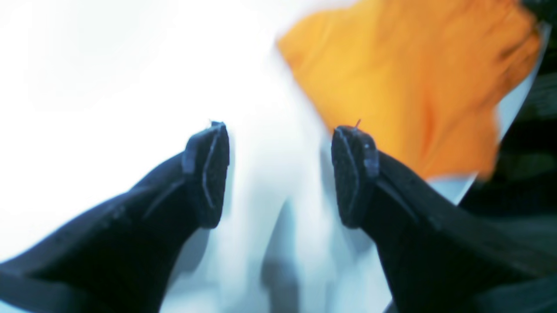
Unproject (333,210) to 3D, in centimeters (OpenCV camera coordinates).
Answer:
(3.5, 3.6, 16.6)

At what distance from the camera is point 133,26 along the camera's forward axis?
0.12 metres

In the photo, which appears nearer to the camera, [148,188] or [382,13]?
[148,188]

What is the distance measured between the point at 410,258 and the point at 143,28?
0.16 m

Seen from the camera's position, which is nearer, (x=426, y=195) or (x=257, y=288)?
(x=426, y=195)

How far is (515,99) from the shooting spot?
0.28 meters

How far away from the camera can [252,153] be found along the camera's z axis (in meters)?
0.15

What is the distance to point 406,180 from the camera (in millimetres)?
71

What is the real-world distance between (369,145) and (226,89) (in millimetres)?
98

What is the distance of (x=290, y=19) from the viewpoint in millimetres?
165

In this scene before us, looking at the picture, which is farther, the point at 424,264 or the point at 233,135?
the point at 233,135

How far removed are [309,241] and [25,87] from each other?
0.558ft

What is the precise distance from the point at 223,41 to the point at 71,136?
0.311 ft

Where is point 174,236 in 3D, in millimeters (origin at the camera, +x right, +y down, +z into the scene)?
(-35, 25, 75)

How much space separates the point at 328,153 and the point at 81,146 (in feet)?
0.46

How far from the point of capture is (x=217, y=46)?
5.61 inches

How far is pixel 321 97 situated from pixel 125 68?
116mm

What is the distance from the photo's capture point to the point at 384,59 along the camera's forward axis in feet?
0.59

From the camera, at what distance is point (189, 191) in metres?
0.07

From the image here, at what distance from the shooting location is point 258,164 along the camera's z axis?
0.15 m

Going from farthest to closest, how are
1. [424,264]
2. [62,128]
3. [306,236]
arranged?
1. [306,236]
2. [62,128]
3. [424,264]

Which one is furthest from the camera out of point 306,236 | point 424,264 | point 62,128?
point 306,236

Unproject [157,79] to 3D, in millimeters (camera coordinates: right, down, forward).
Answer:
(-68, -43, 128)
